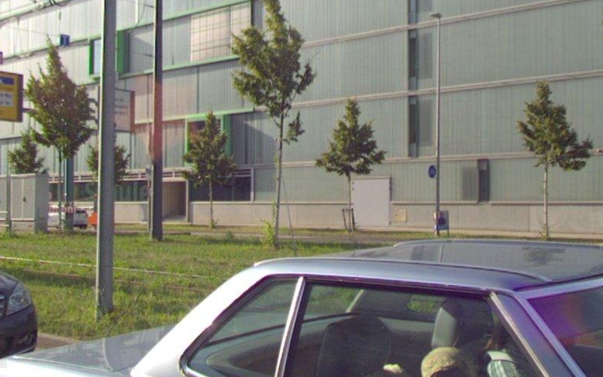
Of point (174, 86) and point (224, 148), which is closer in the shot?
point (224, 148)

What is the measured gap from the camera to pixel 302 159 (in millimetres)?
46734

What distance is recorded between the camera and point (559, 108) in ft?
105

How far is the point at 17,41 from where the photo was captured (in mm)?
66680

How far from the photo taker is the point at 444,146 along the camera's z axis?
4105cm

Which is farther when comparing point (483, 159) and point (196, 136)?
point (196, 136)

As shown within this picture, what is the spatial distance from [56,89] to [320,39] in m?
22.5

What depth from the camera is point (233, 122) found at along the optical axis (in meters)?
50.3

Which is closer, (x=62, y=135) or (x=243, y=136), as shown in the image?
(x=62, y=135)

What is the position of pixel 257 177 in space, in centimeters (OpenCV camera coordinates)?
(-289, -74, 4902)

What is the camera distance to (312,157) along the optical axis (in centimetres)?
4641

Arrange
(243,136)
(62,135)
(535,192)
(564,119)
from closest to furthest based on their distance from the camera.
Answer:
(62,135) → (564,119) → (535,192) → (243,136)

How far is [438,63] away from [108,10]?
3512cm

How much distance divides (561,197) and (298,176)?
52.4 feet

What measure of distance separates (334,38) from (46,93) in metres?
23.3

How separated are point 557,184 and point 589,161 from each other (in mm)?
1815

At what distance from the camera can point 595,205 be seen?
36.2 metres

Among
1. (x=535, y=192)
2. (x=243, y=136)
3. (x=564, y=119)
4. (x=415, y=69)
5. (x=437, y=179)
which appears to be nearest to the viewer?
(x=564, y=119)

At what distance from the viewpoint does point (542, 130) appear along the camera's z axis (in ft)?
103

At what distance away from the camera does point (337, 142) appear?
38.1 m

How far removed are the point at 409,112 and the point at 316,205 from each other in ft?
26.0

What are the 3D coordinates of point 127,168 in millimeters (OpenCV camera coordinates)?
(-11875, -1379, 50980)

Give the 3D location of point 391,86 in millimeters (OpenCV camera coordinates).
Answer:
(4999, -5593, 43124)
